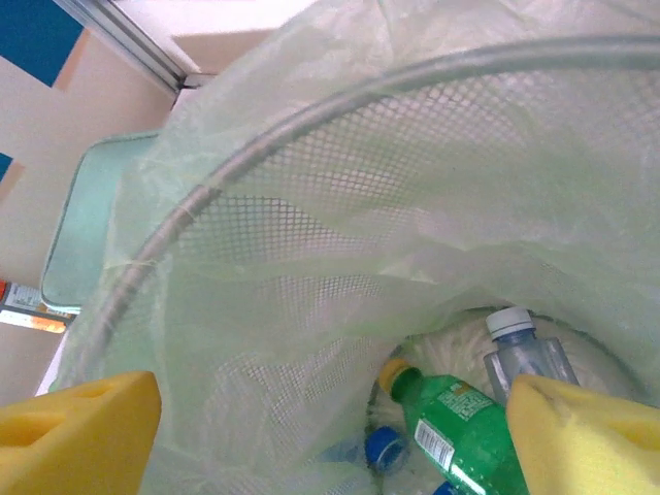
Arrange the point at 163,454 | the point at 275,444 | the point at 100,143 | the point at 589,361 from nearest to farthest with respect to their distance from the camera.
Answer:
the point at 163,454
the point at 275,444
the point at 589,361
the point at 100,143

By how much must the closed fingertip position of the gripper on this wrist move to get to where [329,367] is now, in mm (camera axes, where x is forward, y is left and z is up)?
(162, 0, -42)

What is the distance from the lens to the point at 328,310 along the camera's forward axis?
0.22m

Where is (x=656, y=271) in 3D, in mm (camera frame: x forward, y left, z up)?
(145, -119, -9)

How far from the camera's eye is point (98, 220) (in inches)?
18.75

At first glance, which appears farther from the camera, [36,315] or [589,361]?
[36,315]

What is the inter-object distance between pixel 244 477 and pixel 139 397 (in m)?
0.14

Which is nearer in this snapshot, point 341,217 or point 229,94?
point 229,94

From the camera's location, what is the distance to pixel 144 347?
0.475 feet

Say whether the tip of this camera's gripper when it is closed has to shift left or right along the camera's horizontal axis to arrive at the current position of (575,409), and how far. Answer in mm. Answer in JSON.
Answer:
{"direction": "right", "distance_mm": 43}

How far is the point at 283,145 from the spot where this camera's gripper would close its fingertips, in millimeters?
78

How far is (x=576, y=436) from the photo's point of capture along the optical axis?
0.224ft

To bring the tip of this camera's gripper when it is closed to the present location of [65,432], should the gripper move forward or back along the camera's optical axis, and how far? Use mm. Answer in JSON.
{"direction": "back", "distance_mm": 29}

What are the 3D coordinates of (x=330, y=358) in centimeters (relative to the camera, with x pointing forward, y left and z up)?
(25.2, -0.2, -6.9)

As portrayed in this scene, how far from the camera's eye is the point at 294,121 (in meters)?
0.12

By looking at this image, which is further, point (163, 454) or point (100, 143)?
point (100, 143)

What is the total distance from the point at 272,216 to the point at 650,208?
12.1 cm

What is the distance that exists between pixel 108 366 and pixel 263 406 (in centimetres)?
9.0

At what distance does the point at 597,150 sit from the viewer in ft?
0.36

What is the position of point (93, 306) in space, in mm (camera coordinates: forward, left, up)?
(137, 80, -20)

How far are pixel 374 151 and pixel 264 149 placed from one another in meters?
0.04

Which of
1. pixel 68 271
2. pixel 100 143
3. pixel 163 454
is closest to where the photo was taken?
pixel 163 454

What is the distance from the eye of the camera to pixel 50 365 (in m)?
0.59

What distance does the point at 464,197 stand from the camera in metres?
0.15

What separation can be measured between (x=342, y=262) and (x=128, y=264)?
0.09 meters

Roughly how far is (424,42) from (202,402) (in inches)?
6.16

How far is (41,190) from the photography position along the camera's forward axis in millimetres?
562
